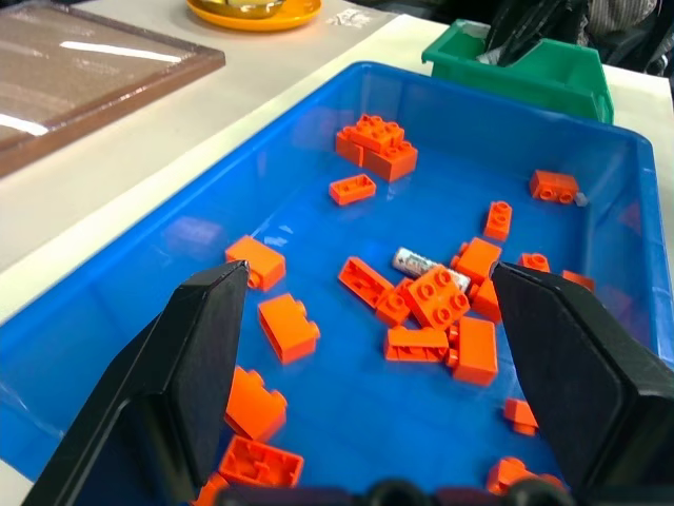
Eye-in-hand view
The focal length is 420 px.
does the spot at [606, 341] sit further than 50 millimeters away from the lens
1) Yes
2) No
1)

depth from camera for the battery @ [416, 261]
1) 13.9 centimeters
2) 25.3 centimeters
2)

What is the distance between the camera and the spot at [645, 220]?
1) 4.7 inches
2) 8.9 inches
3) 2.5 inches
2)

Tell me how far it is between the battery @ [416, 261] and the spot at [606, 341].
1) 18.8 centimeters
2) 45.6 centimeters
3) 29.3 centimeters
1)

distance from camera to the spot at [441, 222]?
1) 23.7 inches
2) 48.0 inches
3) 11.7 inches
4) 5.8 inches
3)

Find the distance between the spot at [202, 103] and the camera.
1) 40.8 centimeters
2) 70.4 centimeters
1)

